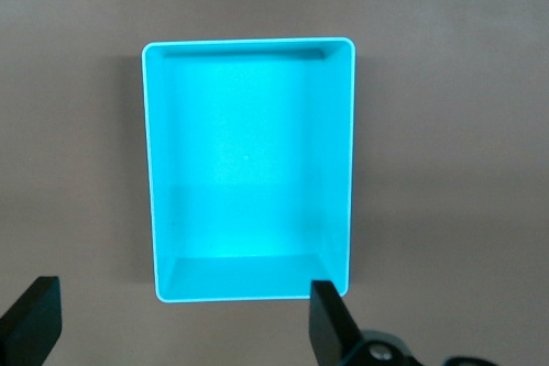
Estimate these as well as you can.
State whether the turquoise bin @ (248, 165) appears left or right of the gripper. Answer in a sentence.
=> The side of the gripper that the turquoise bin @ (248, 165) is on is the right.
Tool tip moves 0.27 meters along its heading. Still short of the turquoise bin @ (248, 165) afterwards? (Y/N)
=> Y
